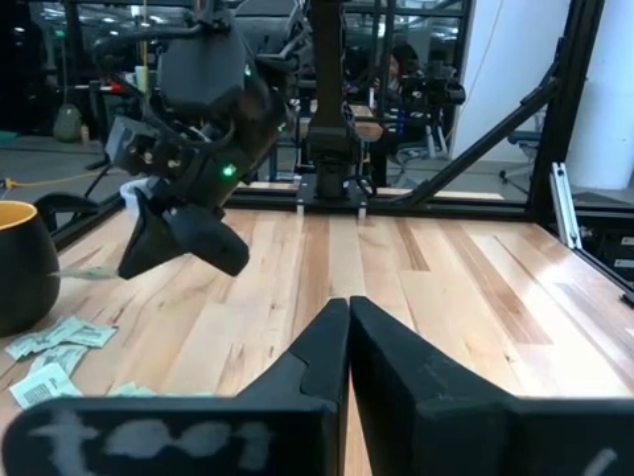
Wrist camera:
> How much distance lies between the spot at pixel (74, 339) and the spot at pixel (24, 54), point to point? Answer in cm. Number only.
484.7
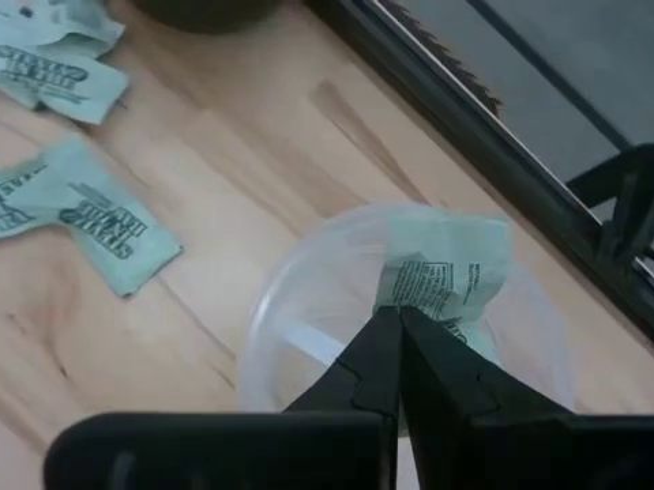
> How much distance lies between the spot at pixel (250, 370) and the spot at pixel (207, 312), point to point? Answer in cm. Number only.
3.2
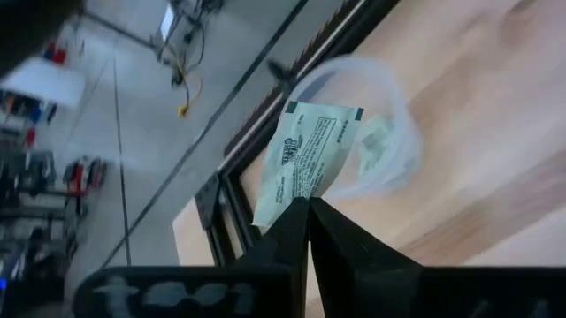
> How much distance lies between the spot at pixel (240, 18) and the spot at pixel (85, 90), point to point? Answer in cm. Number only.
313.6
